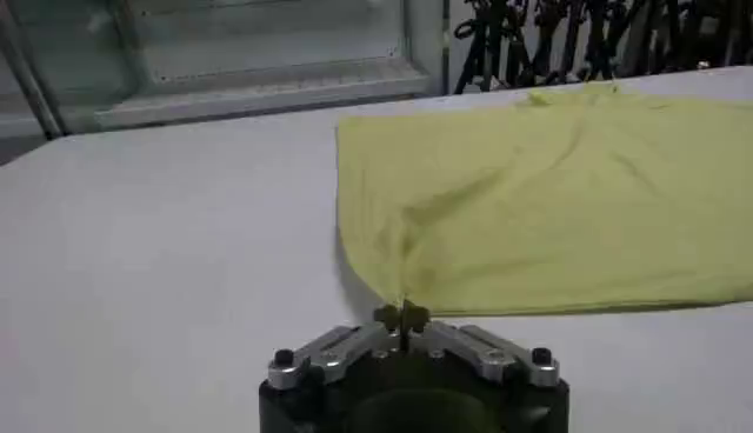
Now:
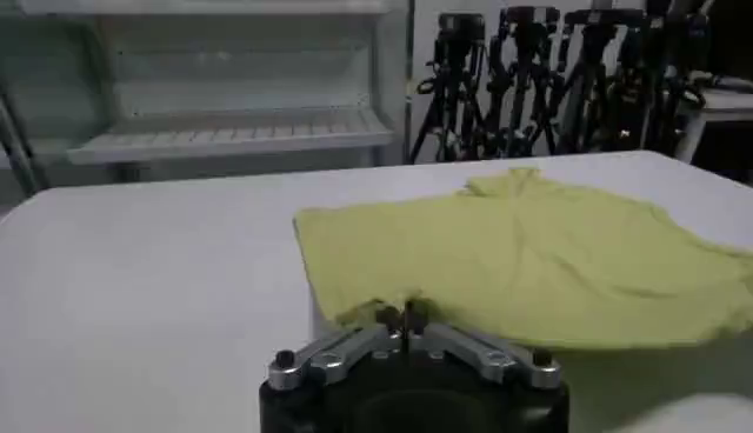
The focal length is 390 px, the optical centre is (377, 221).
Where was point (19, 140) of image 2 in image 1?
[47, 104]
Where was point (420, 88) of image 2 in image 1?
[458, 32]
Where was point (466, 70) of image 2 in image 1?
[510, 4]
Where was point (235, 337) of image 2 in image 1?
[250, 263]
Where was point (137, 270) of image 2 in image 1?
[145, 202]
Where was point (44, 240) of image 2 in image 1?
[53, 180]
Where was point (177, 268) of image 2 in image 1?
[188, 199]
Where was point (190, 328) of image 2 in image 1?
[197, 256]
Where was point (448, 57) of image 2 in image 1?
out of view
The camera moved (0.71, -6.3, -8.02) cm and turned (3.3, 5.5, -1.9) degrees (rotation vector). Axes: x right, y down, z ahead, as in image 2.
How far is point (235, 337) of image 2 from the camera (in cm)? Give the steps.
In image 1: (250, 263)
Lens distortion: small
Corrected for the turn = (250, 263) rotated by (-3.3, -5.5, 1.9) degrees = (204, 283)
Shift in y = 283 − 337 = -54 px
Pixels from centre = 283 − 221 = 62 px
Depth = (focal length × move down − pixels from centre × move ahead) / shift = (390 × (-6.3) − 62 × (-8.02)) / (-54) = (-2457 − (-497.24)) / (-54) = -1959.76 / (-54) = 36.3 cm
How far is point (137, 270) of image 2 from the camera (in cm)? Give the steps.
In image 1: (145, 202)
Lens distortion: small
Corrected for the turn = (145, 202) rotated by (-3.3, -5.5, 1.9) degrees = (92, 215)
Shift in y = 215 − 270 = -55 px
Pixels from centre = 215 − 221 = -6 px
Depth = (focal length × move down − pixels from centre × move ahead) / shift = (390 × (-6.3) − (-6) × (-8.02)) / (-55) = (-2457 − 48.12) / (-55) = -2505.12 / (-55) = 45.5 cm
